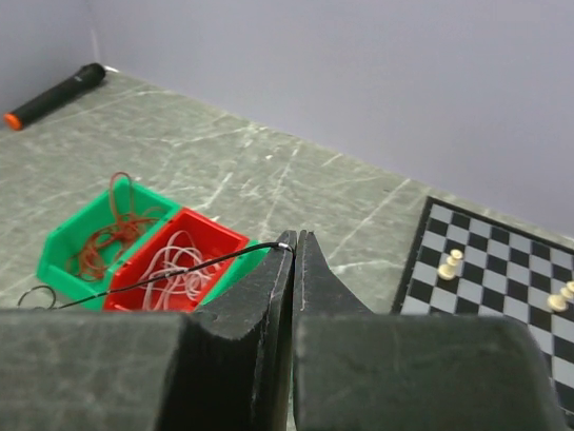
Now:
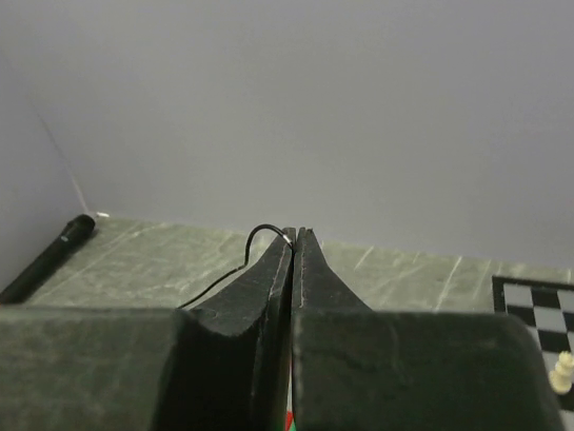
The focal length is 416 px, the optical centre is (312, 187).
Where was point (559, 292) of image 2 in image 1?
[472, 219]
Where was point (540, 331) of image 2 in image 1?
[448, 239]
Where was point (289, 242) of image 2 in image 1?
on the gripper
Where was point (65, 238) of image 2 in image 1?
[79, 78]
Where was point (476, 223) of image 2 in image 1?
[428, 153]
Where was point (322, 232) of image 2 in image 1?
[300, 132]
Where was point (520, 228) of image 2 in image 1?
[461, 165]
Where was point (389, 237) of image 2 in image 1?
[356, 148]
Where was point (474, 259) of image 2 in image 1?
[419, 183]
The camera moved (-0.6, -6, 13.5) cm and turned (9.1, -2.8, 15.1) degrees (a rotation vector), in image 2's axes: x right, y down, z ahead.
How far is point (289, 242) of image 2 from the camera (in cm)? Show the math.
Match in image 1: it moves with the camera, so can't triangulate
Depth by eye ≈ 12.7 cm
